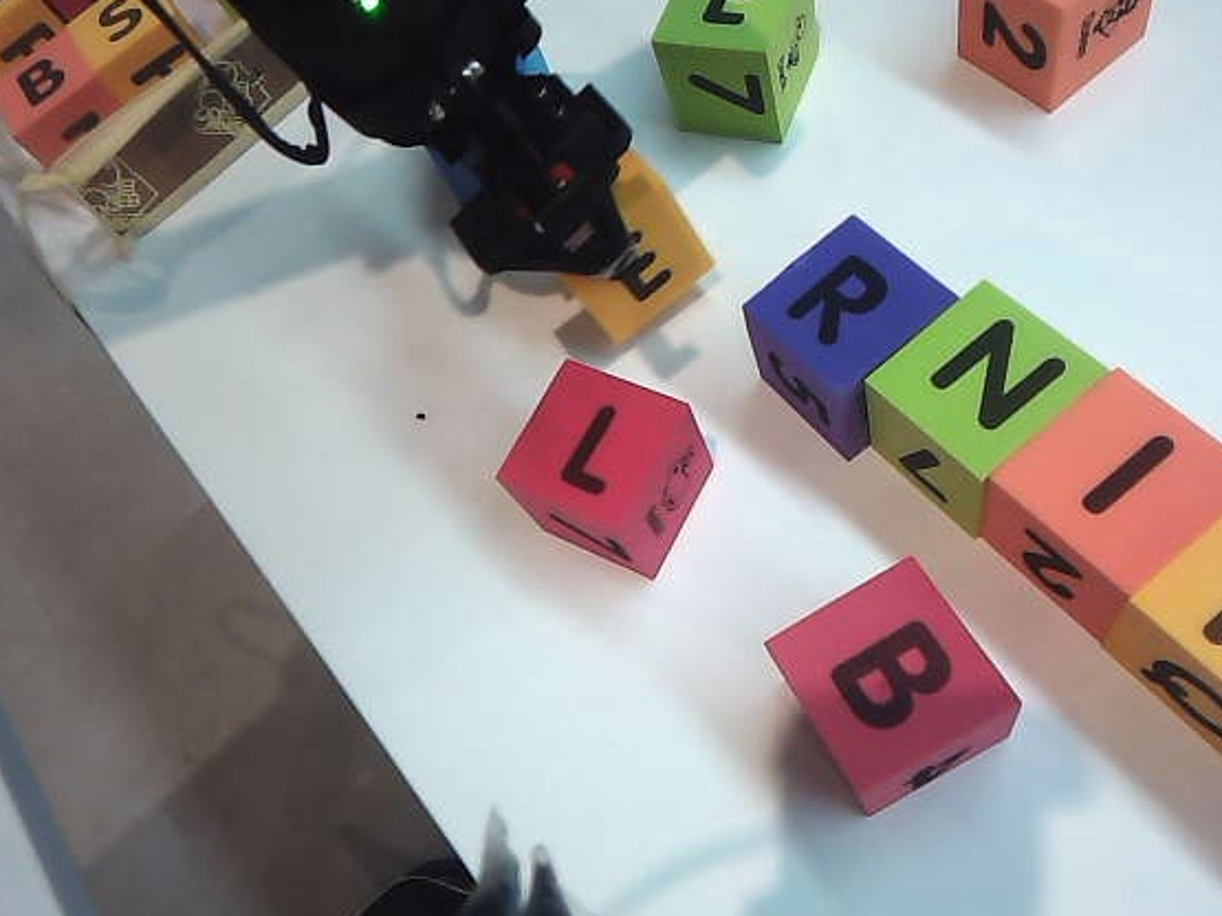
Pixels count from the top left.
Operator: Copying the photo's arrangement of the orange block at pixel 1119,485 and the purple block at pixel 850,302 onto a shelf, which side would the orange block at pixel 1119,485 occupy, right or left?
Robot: Right.
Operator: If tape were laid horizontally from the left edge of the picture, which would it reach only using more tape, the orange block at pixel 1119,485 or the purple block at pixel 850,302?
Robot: The orange block.
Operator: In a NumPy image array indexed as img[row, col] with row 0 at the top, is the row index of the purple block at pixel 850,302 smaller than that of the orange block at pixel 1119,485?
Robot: Yes.
